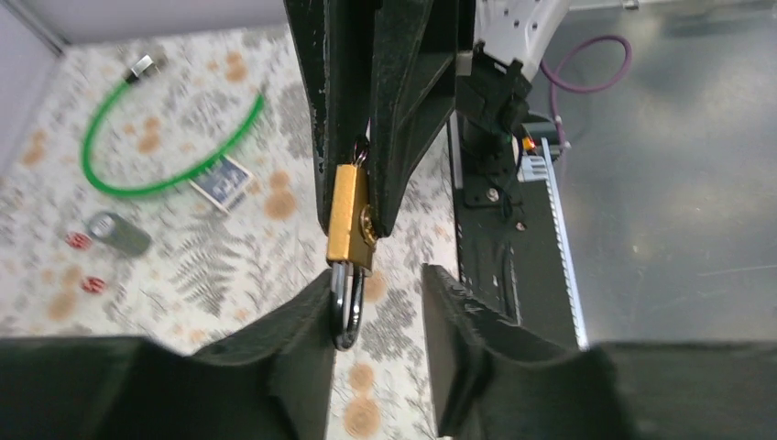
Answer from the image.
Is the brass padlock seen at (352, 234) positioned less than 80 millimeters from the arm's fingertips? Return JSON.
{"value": true}
